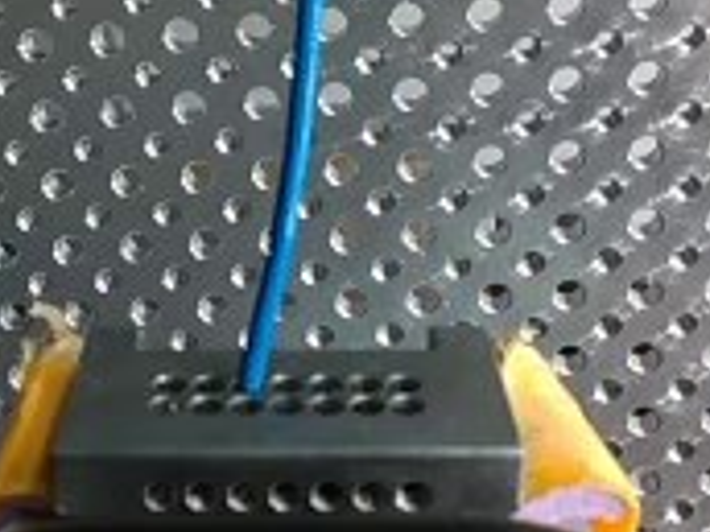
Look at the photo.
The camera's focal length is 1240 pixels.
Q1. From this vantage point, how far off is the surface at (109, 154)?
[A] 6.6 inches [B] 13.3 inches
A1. B

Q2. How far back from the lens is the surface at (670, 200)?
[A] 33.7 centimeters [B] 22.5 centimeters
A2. A

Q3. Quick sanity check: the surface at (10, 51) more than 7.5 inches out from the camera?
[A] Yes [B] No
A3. A

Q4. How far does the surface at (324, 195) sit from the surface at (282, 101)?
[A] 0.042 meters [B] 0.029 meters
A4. B

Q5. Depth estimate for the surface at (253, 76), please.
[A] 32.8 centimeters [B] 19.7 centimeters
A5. A

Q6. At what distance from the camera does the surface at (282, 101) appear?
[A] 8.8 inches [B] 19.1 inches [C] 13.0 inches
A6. C

